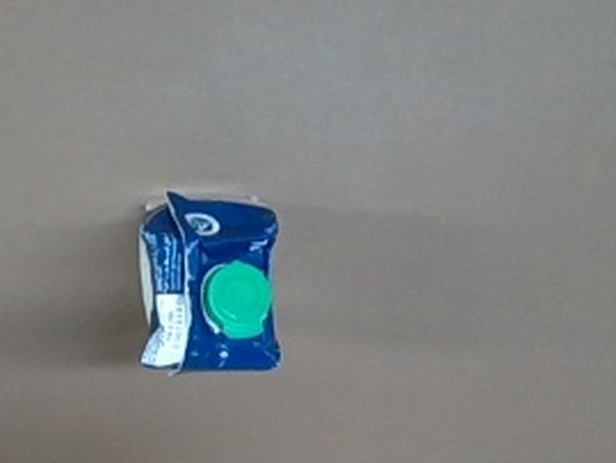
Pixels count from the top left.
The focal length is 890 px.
What distance separates the spot at (51,311) from the camera? Answer: Approx. 58.7 cm.
What distance separates the spot at (309,382) from the camera? Answer: Approx. 61.5 cm.
What's the length of the vector from the spot at (537,277) to the spot at (544,206)? Answer: Approx. 4.8 cm.
distance camera the spot at (65,140) Answer: Approx. 58.3 cm.
